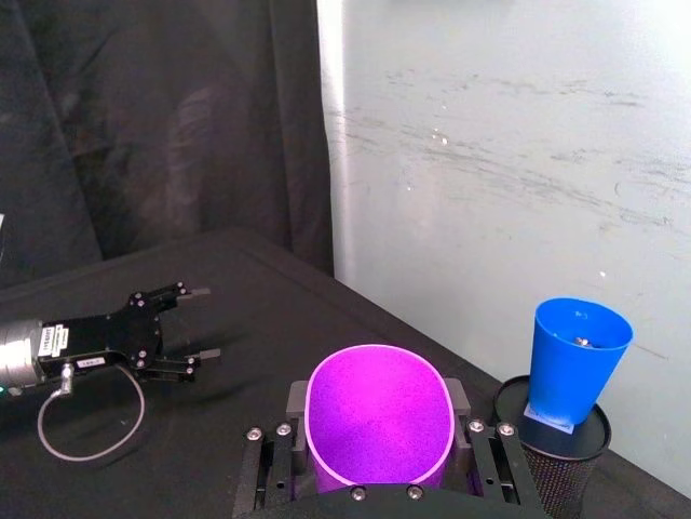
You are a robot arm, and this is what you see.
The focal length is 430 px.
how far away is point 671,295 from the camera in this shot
About 557 millimetres.
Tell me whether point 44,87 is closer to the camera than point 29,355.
No.
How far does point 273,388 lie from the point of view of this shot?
About 490 millimetres.
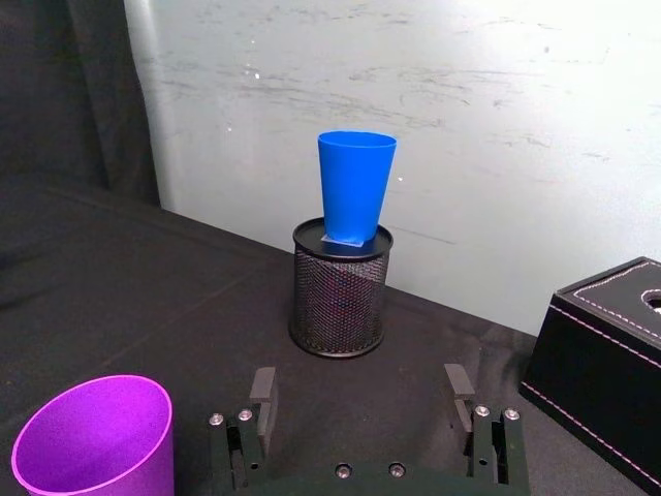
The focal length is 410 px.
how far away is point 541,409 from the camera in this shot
About 306 millimetres.
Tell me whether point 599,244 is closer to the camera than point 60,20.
Yes.
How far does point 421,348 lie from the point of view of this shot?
About 364 millimetres.
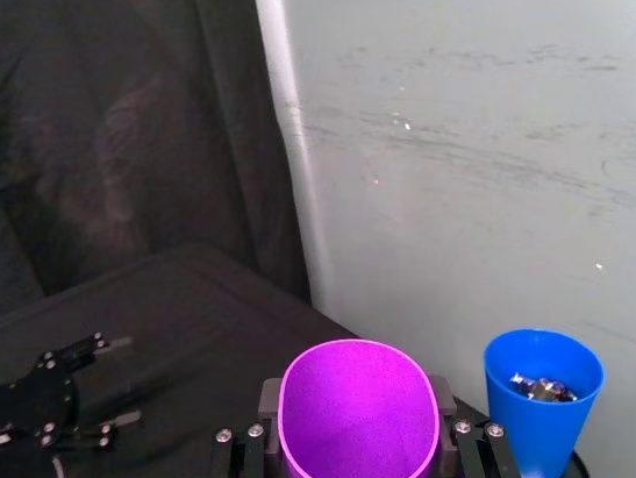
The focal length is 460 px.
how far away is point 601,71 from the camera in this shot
About 487 millimetres.
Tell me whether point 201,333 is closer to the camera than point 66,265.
Yes.
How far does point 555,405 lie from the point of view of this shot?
About 233 millimetres.
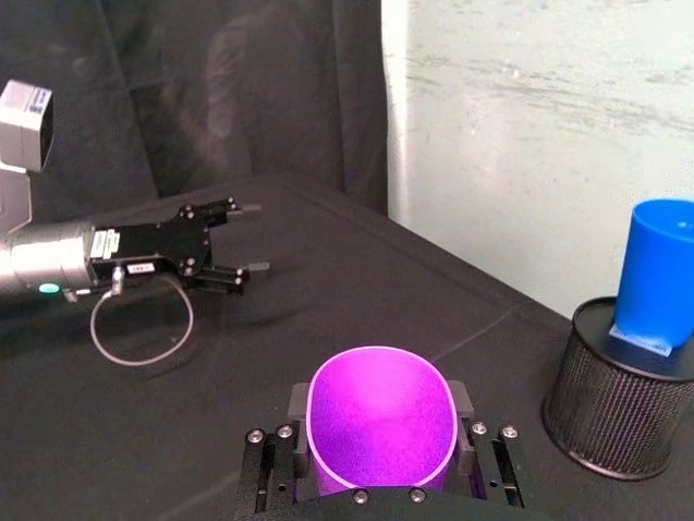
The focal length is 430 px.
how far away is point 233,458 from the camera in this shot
About 326 millimetres.
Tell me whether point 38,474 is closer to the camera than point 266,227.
Yes.
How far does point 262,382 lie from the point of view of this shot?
About 392 millimetres.
